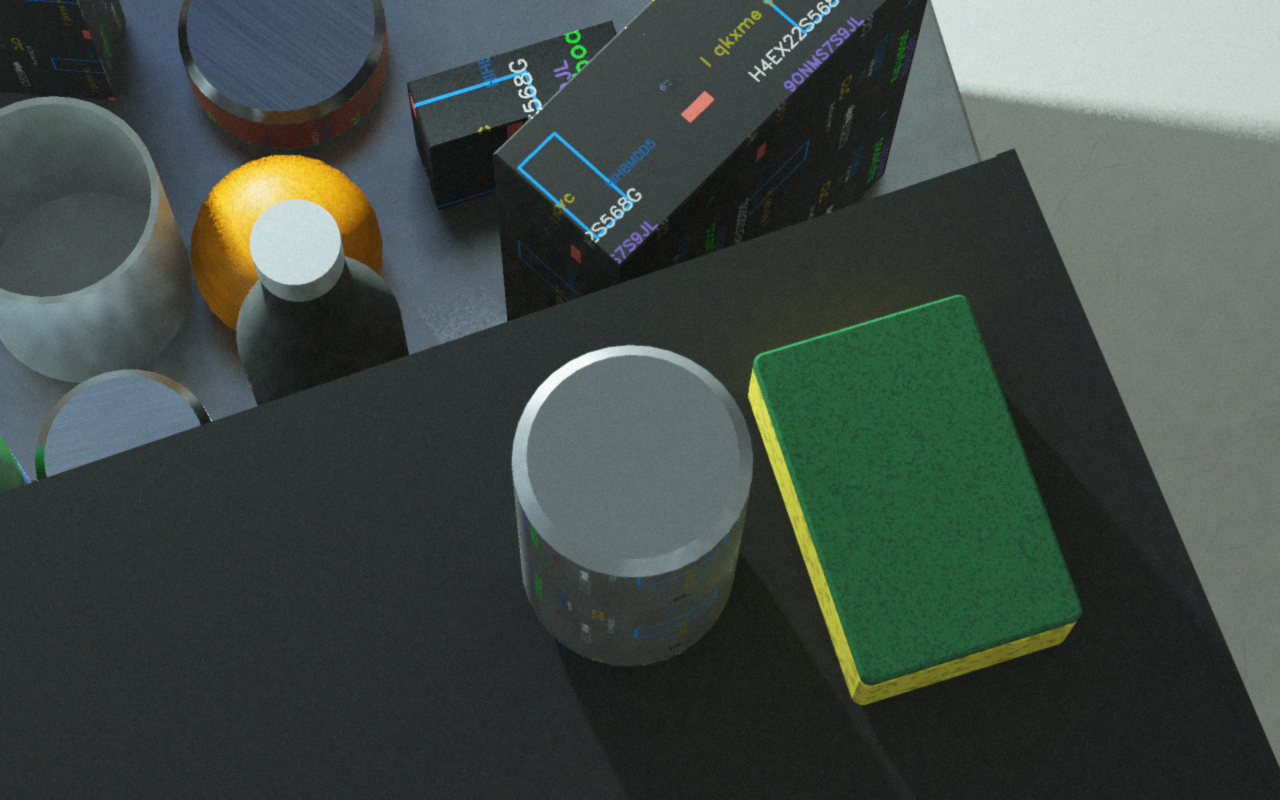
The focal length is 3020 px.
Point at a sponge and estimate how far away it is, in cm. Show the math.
Pixel: (912, 499)
Edge pixels: (854, 325), (973, 670)
Size in the image = sqrt((973 - 854)**2 + (670 - 325)**2) = 365 px
True size ~ 11.1 cm
Distance from the camera = focal length * true size / size in the image = 3020 * 11.1 / 365 = 91.8 cm
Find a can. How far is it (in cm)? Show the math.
Pixel: (630, 502)
Edge pixels: (516, 505), (746, 505)
Size in the image = 746 - 516 = 230 px
True size ~ 6.3 cm
Distance from the camera = focal length * true size / size in the image = 3020 * 6.3 / 230 = 82.7 cm
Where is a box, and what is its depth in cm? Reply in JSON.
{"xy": [699, 138], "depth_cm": 102.9}
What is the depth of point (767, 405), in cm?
91.8
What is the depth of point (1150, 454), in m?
2.08
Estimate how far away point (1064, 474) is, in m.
0.95
